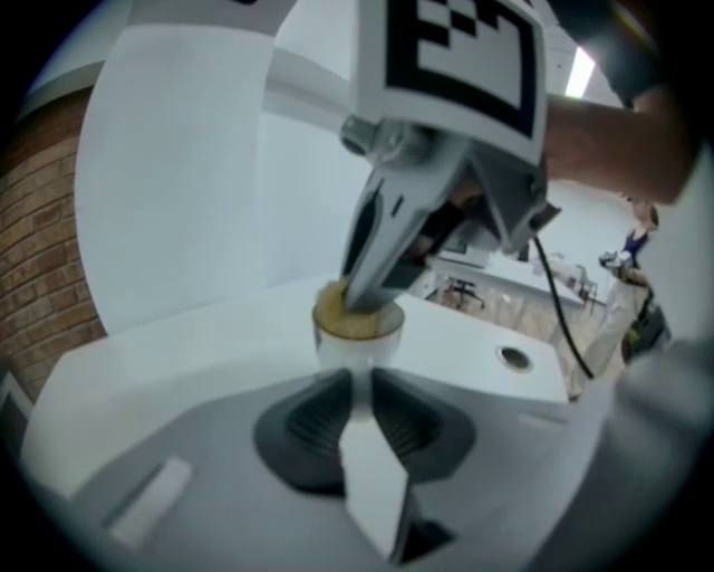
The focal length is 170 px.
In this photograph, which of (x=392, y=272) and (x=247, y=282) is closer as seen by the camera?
(x=392, y=272)

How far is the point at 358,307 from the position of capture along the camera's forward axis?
0.122 m

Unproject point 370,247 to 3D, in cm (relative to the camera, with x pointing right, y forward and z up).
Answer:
(0.9, 10.6, 2.4)

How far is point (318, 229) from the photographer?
2.379 feet

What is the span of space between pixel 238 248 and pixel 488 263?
107.9cm

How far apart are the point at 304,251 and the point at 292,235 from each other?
0.091m

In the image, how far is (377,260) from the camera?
103 millimetres

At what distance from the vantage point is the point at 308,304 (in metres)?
0.352

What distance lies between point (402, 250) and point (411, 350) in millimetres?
191

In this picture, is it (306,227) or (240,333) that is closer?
(240,333)

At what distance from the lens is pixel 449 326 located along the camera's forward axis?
0.958 feet

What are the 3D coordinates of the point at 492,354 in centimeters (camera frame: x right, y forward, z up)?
(21.5, 21.5, -11.1)

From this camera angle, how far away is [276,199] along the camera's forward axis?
546 millimetres

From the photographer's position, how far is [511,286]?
63.7 cm

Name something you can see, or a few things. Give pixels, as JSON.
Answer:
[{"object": "cup", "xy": [359, 344]}, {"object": "scrubber", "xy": [336, 315]}]

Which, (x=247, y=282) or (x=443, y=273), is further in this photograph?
(x=443, y=273)

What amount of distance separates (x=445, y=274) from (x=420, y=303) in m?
0.661

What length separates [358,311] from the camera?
124 mm
